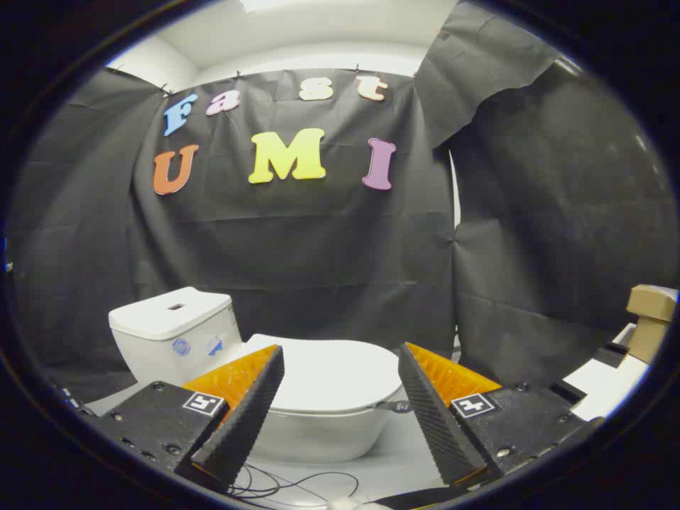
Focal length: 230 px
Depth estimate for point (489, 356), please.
26.7 inches
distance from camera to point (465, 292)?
36.0 inches
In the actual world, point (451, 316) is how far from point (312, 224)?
34.9 inches
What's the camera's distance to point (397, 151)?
41.2 inches
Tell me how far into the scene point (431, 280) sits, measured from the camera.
42.0 inches
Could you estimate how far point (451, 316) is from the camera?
40.7 inches
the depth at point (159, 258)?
41.3 inches
